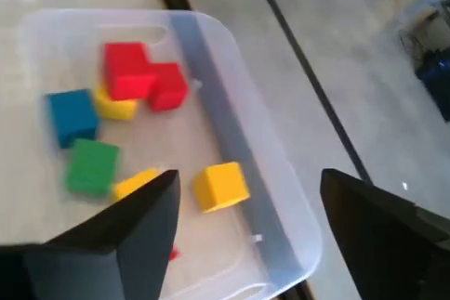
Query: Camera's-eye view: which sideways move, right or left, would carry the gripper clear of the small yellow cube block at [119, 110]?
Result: right
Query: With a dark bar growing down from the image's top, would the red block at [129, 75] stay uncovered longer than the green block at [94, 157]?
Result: no
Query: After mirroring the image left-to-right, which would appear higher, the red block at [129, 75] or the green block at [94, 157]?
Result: the red block
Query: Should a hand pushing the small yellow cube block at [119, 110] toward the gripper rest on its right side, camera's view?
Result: no
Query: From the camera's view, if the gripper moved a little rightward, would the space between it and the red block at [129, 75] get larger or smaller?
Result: larger
